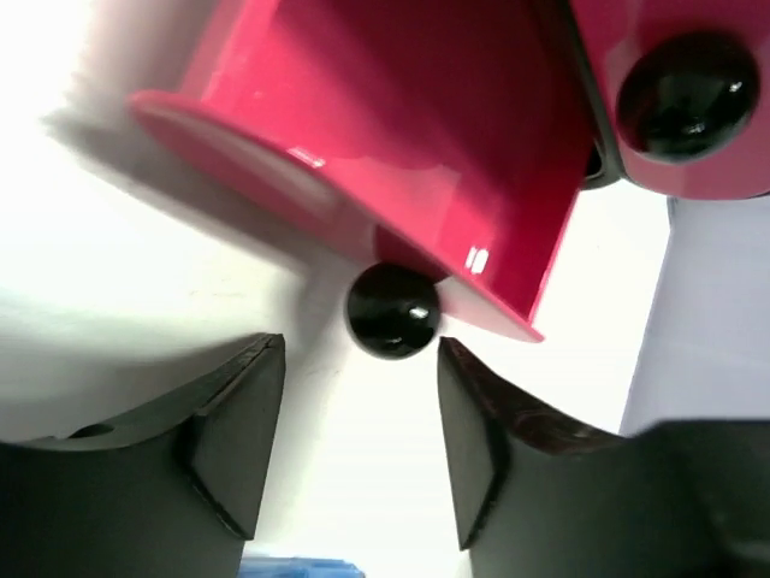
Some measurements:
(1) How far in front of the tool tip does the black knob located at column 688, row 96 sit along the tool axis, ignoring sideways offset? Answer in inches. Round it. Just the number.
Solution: 1
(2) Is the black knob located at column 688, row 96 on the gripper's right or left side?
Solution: right
